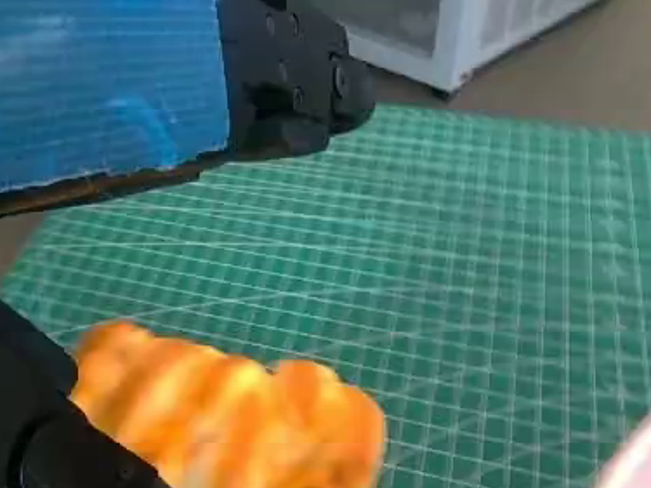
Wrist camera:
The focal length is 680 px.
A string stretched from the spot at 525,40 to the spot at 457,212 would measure 1.445 m.
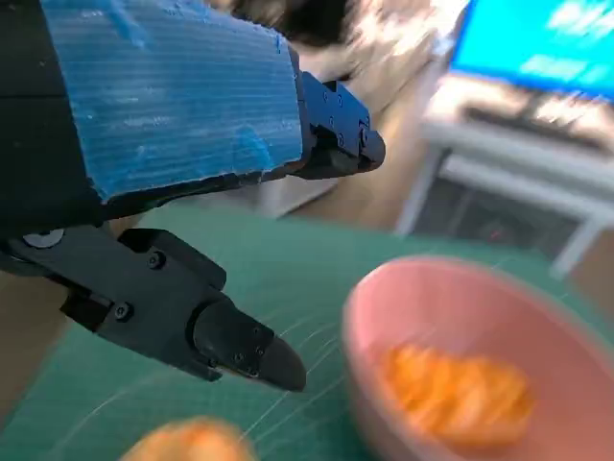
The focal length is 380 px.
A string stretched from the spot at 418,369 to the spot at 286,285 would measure 0.179 m.
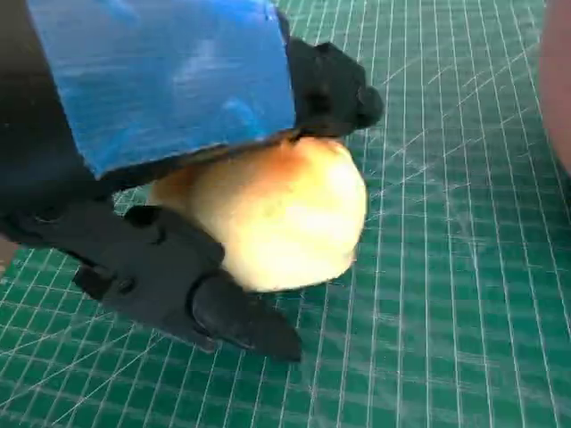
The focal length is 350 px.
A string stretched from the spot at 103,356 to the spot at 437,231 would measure 0.145 m.
